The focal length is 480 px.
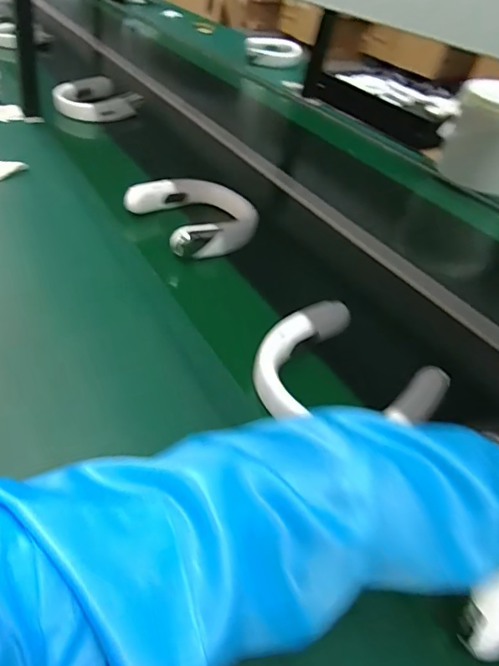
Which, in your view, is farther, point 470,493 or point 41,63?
point 41,63

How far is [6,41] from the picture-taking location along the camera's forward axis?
1512mm

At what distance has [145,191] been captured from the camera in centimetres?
81.6

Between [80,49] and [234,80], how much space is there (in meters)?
0.63

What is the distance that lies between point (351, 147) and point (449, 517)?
1.35 m

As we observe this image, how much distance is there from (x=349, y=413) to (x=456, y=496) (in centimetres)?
7.5

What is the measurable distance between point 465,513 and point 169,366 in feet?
1.32

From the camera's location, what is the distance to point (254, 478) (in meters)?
0.28

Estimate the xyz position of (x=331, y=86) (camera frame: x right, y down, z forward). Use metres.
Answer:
(0.242, -0.794, 1.519)

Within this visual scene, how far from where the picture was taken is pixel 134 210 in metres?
0.83

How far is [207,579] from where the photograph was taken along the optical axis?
0.796 feet

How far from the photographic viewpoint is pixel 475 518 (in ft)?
1.06

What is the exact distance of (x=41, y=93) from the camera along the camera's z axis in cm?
173.4

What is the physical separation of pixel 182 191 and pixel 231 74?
131.2 cm

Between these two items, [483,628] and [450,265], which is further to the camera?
[450,265]

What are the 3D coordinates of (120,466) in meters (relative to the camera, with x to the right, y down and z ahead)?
(-0.077, 0.075, 0.274)

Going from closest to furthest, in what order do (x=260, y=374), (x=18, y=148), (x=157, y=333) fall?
(x=260, y=374) → (x=157, y=333) → (x=18, y=148)

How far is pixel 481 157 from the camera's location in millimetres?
1195

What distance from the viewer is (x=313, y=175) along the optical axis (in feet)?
5.26

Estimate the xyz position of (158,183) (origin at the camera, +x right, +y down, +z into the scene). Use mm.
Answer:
(-173, -278, 834)

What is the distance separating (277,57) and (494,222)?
3.661 ft

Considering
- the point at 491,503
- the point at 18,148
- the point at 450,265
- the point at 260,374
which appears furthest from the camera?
the point at 450,265

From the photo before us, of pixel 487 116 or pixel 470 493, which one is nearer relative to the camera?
pixel 470 493
